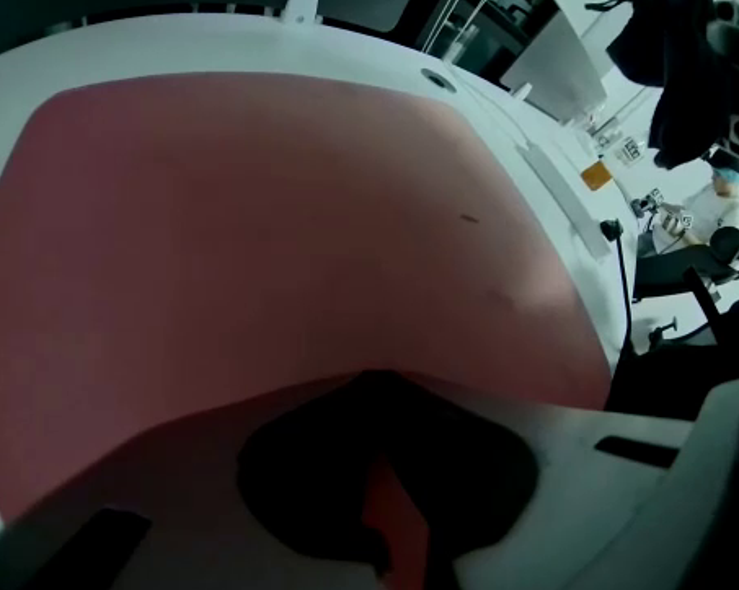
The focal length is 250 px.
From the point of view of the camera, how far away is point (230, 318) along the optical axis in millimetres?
99

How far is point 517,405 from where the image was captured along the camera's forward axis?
0.150 metres

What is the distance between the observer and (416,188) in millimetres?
171

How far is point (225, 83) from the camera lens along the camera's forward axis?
131mm

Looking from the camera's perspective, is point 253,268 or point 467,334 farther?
point 467,334

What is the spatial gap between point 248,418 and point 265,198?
112 mm

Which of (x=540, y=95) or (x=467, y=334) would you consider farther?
(x=540, y=95)

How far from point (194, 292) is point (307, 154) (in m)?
0.108

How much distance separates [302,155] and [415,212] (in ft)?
0.278

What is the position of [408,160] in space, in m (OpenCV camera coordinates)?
(0.032, -0.109, 0.179)

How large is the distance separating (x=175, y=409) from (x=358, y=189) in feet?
0.488

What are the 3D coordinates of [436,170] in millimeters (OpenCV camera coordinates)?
(58, -106, 189)

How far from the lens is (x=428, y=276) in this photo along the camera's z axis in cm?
14.8

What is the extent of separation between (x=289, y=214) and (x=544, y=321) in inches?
8.16

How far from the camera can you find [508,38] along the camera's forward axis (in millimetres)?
574

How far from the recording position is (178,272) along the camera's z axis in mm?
94

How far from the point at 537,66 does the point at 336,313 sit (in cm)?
78.3

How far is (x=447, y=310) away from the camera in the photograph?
145 mm

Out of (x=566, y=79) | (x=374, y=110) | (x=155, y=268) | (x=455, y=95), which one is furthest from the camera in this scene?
(x=566, y=79)

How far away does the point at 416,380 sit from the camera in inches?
4.94

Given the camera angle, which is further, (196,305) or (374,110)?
(374,110)

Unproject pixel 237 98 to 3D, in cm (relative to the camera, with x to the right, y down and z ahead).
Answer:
(-9.8, -13.8, 13.1)

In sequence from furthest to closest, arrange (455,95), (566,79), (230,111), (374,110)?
1. (566,79)
2. (455,95)
3. (374,110)
4. (230,111)
